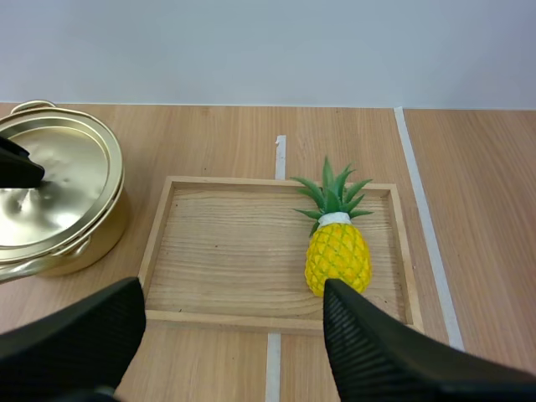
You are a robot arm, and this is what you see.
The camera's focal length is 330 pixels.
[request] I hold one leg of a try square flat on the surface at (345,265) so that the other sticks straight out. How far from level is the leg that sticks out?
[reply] 77°
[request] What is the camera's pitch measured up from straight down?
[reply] 33°
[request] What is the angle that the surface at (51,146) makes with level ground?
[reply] 1°
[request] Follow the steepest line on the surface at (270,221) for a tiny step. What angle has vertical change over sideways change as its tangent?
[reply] 1°
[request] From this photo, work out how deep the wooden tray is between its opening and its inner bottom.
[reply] 15 mm
